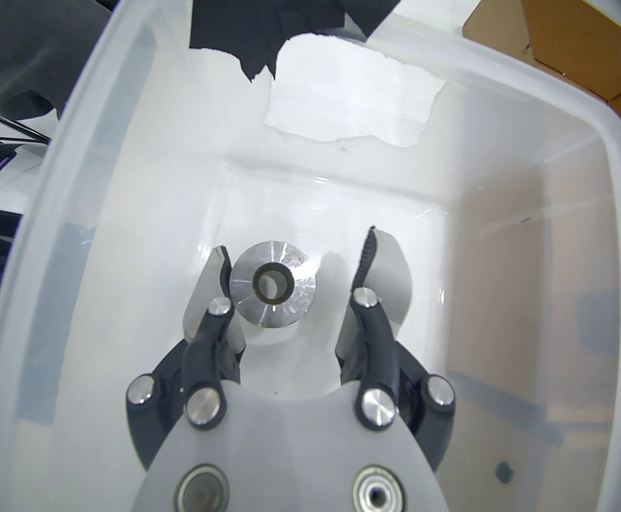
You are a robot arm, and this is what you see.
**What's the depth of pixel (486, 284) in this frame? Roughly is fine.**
about 13 cm

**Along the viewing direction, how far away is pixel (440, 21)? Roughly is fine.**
about 21 cm

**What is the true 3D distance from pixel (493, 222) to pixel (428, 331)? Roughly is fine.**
about 8 cm

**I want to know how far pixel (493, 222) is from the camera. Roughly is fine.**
about 14 cm

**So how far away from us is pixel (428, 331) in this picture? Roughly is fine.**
about 16 cm

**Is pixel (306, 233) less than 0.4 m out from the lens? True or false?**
true

